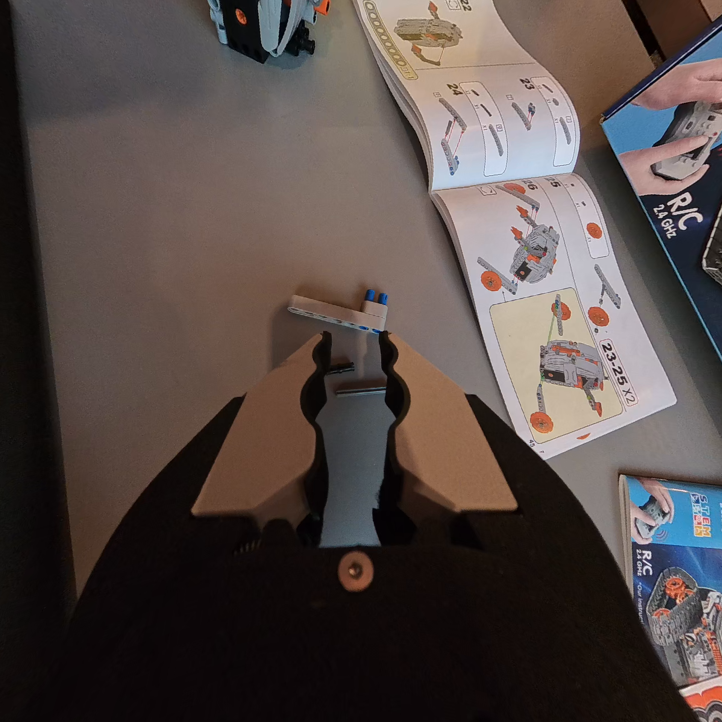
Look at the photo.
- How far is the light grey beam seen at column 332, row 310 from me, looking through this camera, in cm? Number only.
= 16.9
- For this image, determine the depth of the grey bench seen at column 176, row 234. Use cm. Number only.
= 16.9
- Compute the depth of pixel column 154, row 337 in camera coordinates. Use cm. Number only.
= 15.5
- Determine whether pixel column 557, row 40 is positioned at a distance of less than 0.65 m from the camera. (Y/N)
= Y.
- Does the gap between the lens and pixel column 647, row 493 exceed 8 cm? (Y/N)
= Y.
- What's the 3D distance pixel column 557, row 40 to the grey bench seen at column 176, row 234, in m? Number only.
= 0.360
